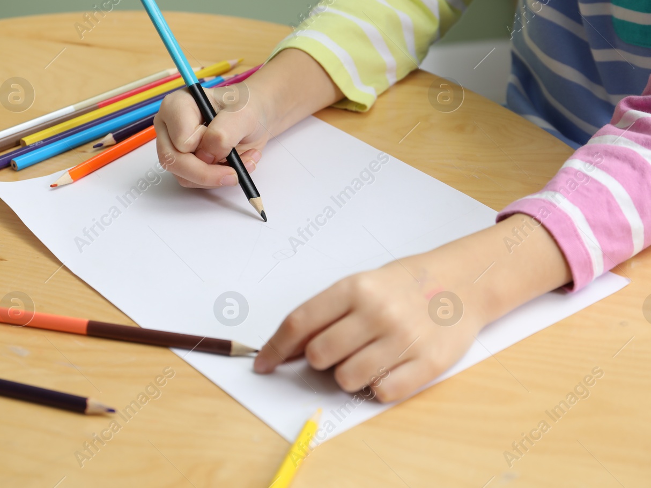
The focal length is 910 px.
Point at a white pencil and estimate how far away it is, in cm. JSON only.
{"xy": [55, 114], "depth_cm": 56.9}
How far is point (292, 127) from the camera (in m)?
0.563
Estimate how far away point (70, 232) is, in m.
0.475
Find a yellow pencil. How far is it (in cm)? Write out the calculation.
Position in the image: (127, 102)
Edge pixels: (21, 143), (242, 60)
Size in the image = √((242 - 21)² + (143 - 60)²) = 236 px
Actual size ≈ 15.0 cm
Depth = focal length · actual size / size in the image = 910 · 15.0 / 236 = 57.8 cm
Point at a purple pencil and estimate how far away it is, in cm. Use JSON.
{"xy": [38, 144], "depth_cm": 54.3}
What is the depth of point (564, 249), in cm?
42.6
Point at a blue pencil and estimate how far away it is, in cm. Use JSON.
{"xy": [191, 79], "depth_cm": 51.7}
